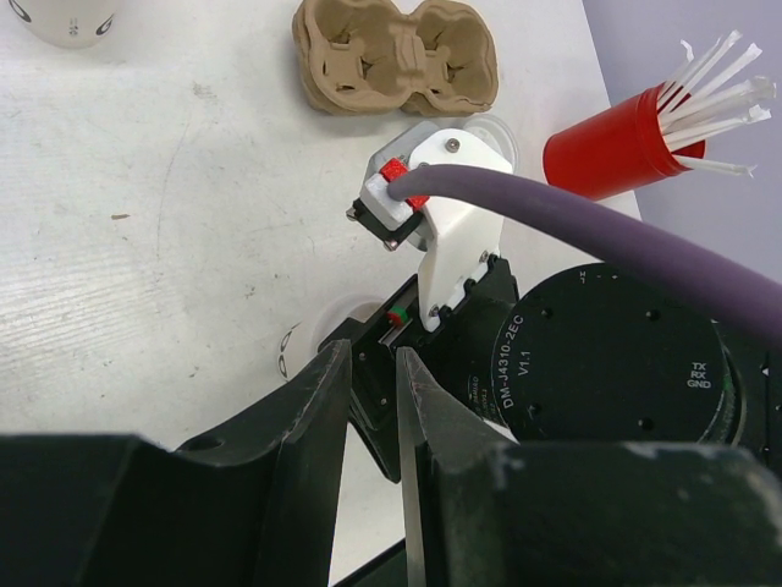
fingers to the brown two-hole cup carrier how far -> 15.4in
